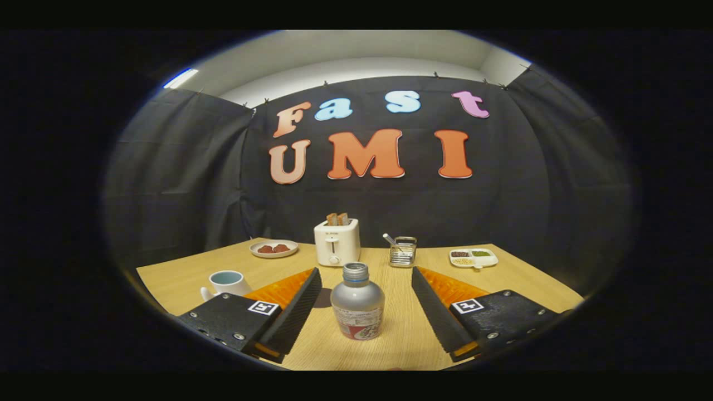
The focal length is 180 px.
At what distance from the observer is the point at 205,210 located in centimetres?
73.2

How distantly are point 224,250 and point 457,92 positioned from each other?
1.51 m

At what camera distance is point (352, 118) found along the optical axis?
33.26 inches

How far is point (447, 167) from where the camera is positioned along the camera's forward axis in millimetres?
769

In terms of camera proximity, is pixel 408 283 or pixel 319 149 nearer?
pixel 408 283

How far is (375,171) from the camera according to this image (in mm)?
849

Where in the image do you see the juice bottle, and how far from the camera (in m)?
(357, 302), 0.195 m

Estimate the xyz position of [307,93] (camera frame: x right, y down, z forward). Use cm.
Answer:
(-33.9, -82.1, 88.8)

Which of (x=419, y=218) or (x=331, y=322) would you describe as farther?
(x=419, y=218)

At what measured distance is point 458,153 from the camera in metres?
0.75

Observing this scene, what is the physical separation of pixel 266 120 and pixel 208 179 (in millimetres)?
593

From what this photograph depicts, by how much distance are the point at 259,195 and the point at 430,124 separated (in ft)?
3.53

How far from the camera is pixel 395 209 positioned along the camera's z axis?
2.776 feet

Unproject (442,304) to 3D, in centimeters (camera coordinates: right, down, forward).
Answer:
(4.3, 5.9, 7.7)

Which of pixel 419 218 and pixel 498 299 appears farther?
pixel 419 218

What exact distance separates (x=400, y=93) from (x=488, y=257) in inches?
37.69

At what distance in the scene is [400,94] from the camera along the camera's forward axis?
30.59 inches

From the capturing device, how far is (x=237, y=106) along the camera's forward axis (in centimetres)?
84.9

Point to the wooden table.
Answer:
(517, 273)
